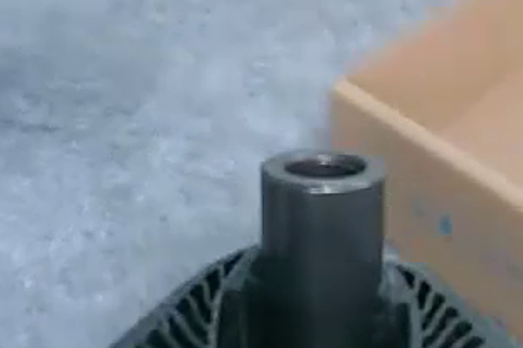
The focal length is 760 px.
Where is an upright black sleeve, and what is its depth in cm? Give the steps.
Location: (322, 256)
Opposite edges: (265, 277), (379, 282)
Size in the image = √((379 − 265)² + (282 − 277)²) = 114 px
Real size ≈ 1.7 cm
Distance from the camera = focal length × real size / size in the image = 760 × 1.7 / 114 = 11.3 cm
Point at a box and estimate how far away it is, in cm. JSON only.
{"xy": [480, 189], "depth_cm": 19.2}
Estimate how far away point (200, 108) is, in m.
0.298
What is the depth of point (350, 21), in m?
0.342
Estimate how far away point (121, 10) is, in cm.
35.4
